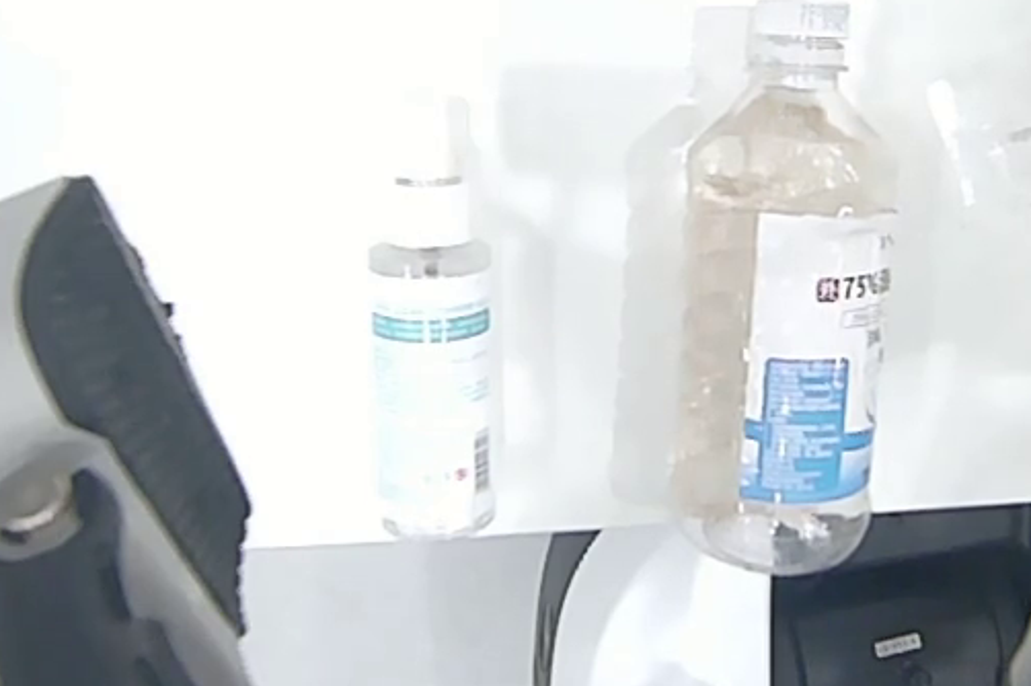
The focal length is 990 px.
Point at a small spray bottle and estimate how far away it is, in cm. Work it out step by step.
Pixel: (430, 272)
Edge pixels: (425, 99), (439, 534)
Size in pixels = √((439 - 425)² + (534 - 99)²) = 435 px
Real size ≈ 14.0 cm
Depth = focal length × real size / size in pixels = 990 × 14.0 / 435 = 31.9 cm
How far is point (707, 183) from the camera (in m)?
0.317
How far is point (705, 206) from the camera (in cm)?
31.7
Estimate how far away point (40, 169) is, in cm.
30.7
